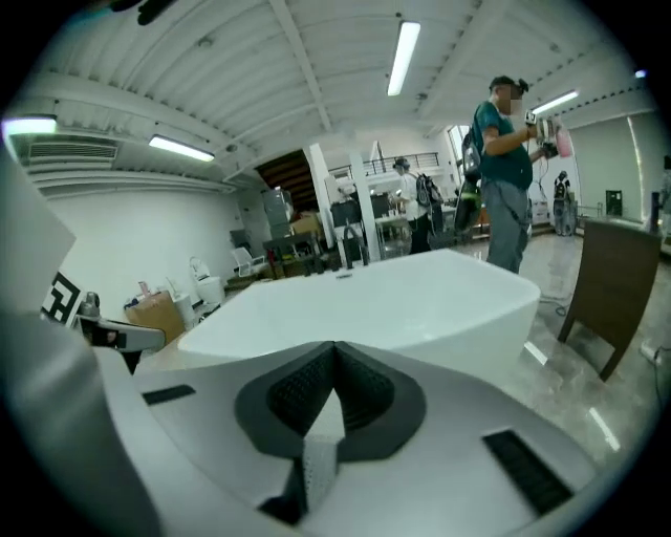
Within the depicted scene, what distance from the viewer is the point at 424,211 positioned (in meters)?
1.833

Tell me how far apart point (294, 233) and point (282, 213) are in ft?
2.228

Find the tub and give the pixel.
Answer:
[397, 300]

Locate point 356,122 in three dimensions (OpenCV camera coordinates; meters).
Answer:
(0.425, -2.892, 2.533)

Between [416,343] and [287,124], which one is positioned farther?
[287,124]

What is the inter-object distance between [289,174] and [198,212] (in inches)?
98.00

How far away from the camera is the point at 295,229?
323.0cm

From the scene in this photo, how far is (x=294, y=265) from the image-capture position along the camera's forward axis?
3.462 meters

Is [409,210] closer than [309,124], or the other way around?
[409,210]

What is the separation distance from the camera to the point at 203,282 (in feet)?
8.576

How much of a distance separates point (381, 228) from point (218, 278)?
132.44 inches

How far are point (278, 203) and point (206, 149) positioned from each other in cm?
189.1

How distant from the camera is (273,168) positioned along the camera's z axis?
3.525m

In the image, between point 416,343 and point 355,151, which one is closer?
point 416,343

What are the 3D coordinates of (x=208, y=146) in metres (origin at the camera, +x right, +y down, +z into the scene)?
(-2.290, -2.142, 1.964)

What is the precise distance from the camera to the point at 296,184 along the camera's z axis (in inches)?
165.65

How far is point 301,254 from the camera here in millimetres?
3469

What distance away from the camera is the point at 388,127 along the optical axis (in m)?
2.651
